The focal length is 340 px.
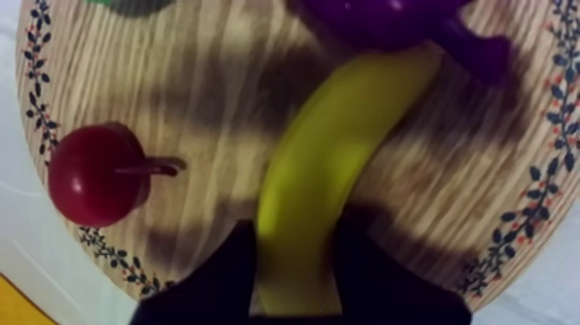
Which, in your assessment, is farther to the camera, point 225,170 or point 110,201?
point 225,170

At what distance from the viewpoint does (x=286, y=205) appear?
13.0cm

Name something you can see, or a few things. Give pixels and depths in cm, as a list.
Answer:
- banana (332, 147): 12.5 cm

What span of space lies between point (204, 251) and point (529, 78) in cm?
19.5

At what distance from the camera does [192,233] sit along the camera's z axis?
0.18m

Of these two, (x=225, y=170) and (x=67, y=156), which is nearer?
(x=67, y=156)

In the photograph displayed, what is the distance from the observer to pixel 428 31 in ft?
0.33

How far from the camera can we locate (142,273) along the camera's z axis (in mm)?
189

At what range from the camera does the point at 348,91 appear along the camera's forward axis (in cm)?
12.2

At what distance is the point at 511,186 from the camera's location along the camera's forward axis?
13.7 cm

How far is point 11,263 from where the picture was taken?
9.37 inches

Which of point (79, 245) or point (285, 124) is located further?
point (79, 245)

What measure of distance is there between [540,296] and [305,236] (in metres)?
0.17

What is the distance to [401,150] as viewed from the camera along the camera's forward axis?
0.15 meters

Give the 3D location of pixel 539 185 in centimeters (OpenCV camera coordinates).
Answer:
(12.2, 1.0, 13.0)

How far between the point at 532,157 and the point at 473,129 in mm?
35

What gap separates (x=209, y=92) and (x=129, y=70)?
0.05m

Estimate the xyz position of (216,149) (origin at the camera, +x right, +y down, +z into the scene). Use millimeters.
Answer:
(-37, -8, 167)
